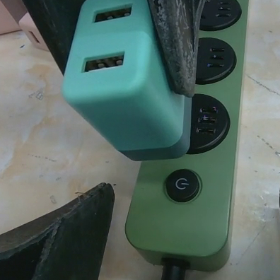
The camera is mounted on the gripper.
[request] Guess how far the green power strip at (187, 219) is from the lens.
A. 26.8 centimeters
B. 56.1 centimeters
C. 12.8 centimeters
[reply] C.
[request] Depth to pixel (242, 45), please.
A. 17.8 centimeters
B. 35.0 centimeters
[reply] A.
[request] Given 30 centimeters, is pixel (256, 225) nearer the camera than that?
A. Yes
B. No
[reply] A.
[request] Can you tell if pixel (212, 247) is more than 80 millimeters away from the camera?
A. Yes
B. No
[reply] A.
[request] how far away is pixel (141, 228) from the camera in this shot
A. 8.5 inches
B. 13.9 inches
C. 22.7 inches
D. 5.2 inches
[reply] D.
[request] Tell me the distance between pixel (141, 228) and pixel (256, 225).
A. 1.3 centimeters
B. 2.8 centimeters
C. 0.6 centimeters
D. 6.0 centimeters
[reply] D.
